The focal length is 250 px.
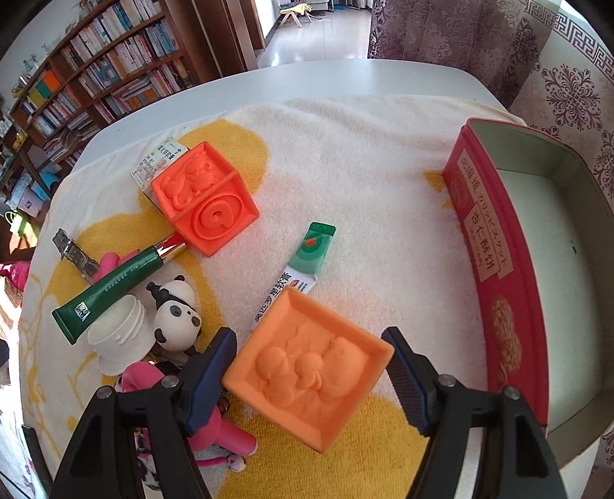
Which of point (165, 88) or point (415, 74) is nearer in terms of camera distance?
point (415, 74)

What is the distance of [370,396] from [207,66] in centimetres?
142.0

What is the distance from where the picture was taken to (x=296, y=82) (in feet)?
0.92

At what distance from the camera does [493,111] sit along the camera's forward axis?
0.722 feet

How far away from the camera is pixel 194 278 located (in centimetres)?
16.8

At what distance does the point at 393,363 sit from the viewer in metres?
0.09

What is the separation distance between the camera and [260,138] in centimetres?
22.4

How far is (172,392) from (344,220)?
0.483 feet

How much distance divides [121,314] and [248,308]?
0.10 metres

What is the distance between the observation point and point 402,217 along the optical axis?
0.554ft

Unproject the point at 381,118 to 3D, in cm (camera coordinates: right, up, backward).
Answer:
(7.5, 13.5, -22.0)

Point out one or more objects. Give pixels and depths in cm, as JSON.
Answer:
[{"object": "red tin", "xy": [510, 314], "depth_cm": 10.0}, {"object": "pale orange cube", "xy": [309, 375], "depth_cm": 8.4}]

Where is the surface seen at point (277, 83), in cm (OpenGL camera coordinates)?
(-4.0, 23.2, -28.5)

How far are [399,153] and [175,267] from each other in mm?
209

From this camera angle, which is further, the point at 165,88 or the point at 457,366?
the point at 165,88

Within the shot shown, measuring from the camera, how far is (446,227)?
0.530ft

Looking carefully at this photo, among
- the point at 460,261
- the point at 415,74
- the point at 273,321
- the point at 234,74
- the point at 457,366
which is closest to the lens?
the point at 273,321

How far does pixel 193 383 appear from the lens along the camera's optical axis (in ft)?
0.23
